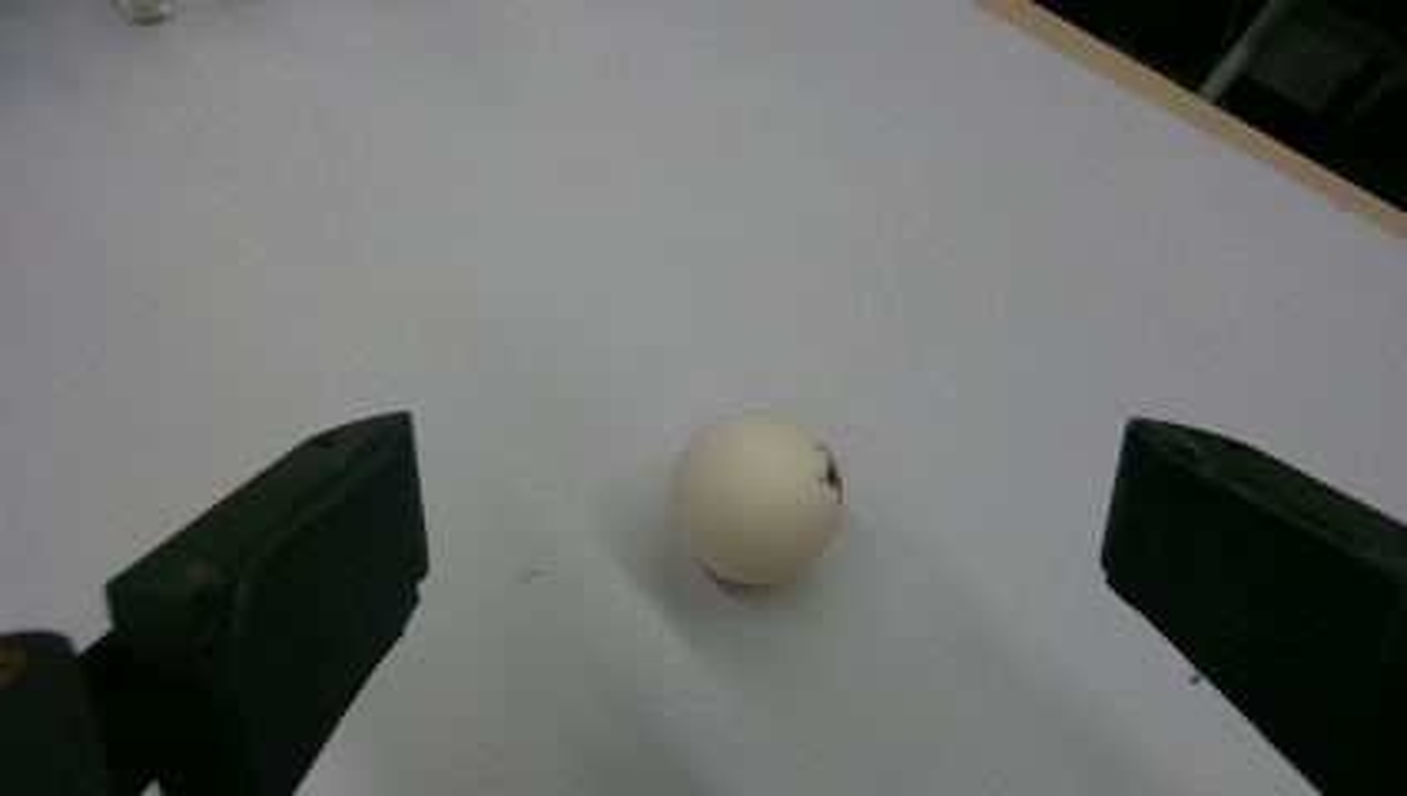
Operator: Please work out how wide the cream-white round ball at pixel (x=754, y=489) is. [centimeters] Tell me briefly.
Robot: That'd be about 3.7 cm.
